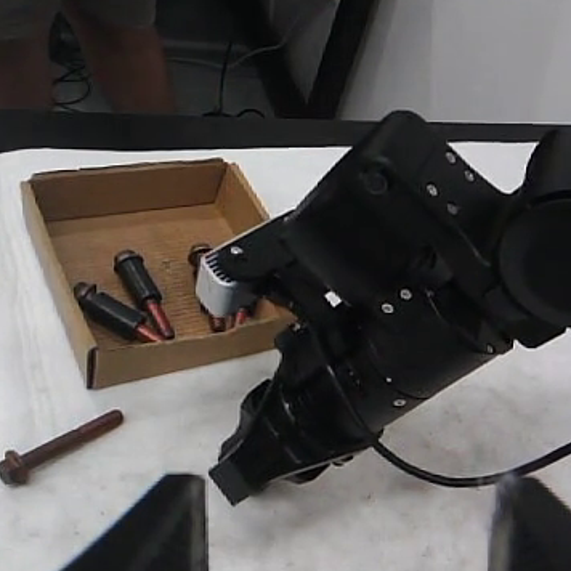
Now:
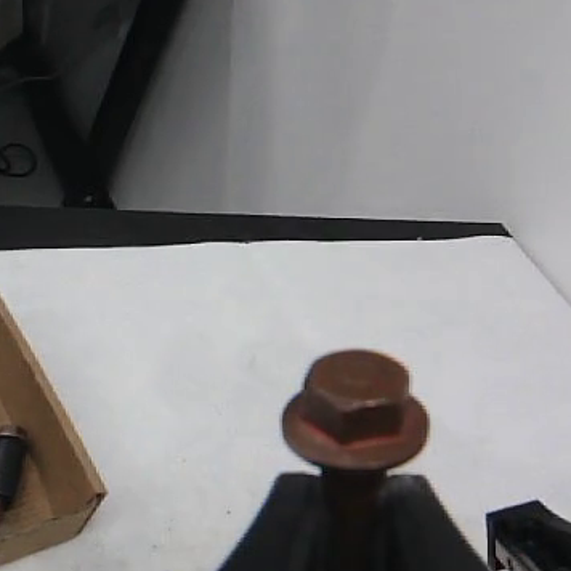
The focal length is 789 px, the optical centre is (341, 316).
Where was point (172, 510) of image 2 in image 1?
hidden
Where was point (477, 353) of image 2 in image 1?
out of view
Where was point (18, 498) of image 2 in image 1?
[257, 313]
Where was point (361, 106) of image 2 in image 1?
[556, 29]
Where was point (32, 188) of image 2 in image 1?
hidden
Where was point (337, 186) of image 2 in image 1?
[534, 111]
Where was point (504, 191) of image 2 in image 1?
out of view
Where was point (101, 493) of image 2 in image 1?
hidden
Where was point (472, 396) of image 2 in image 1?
out of view
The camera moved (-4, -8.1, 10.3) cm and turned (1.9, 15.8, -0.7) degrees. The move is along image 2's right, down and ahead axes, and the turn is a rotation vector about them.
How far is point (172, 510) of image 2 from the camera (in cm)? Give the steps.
Match in image 1: hidden, so can't triangulate
Depth ~ 46.0 cm
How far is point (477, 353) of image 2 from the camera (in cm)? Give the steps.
Match in image 1: out of view, so can't triangulate
Depth ~ 72.5 cm
